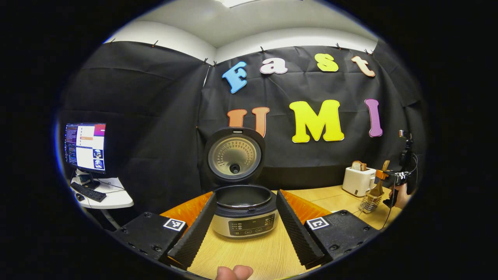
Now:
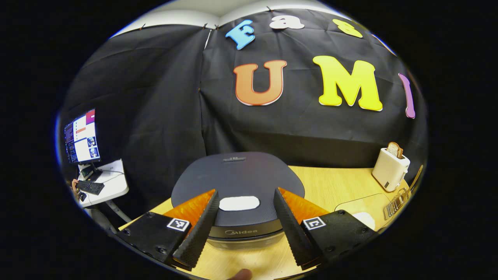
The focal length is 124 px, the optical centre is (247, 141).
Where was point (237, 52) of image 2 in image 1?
[231, 96]
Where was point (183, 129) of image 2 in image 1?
[180, 160]
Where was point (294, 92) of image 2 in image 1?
[273, 135]
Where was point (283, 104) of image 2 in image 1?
[265, 144]
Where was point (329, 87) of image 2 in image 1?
[300, 128]
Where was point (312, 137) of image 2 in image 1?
[287, 167]
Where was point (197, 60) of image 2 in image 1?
[196, 97]
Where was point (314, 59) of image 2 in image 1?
[290, 105]
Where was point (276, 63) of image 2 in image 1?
[261, 109]
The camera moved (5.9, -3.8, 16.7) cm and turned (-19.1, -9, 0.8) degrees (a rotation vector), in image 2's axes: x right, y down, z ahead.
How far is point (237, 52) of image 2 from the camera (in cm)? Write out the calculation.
Match in image 1: (231, 96)
Lens distortion: too large to triangulate
Estimated depth ≈ 60.6 cm
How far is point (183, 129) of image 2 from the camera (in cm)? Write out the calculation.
Match in image 1: (180, 160)
Lens distortion: too large to triangulate
Estimated depth ≈ 74.9 cm
